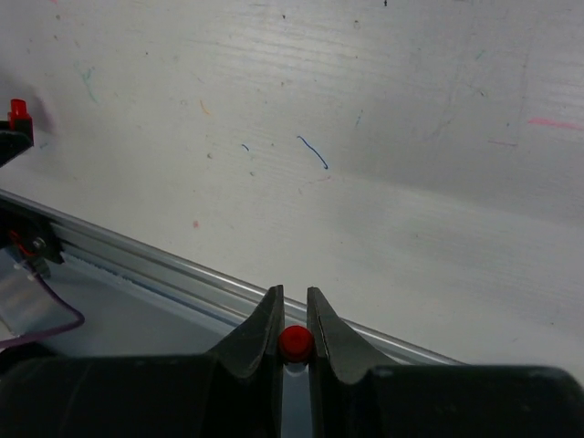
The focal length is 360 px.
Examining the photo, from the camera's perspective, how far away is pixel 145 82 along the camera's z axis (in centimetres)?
22.0

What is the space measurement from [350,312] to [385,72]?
0.171m

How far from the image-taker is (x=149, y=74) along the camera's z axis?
21.5 cm

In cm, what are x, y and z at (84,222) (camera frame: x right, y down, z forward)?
(-22.1, -0.3, 36.6)

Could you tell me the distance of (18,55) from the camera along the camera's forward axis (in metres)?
0.256

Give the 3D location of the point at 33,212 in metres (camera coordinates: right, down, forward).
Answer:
(-0.292, -0.014, 0.389)

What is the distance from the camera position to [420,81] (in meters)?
0.154

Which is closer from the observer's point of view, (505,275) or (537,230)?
(537,230)

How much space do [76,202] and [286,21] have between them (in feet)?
0.949

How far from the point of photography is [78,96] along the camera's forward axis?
25.5 cm

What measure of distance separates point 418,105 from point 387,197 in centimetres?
5.2

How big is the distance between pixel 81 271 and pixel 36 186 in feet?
0.388

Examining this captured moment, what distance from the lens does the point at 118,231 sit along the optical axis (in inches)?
13.59

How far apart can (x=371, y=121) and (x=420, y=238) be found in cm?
7.2

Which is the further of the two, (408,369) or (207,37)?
(207,37)

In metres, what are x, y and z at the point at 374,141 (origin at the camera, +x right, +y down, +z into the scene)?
(0.038, -0.041, 0.179)

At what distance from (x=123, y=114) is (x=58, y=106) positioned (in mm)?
70

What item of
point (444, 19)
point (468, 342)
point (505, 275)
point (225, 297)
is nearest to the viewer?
point (444, 19)

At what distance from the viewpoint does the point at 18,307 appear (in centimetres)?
67.7

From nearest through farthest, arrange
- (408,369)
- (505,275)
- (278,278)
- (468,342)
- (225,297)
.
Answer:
1. (408,369)
2. (505,275)
3. (468,342)
4. (278,278)
5. (225,297)

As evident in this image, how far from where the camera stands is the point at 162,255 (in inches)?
13.03

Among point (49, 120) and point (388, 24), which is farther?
point (49, 120)

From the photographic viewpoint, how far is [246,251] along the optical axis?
0.906ft
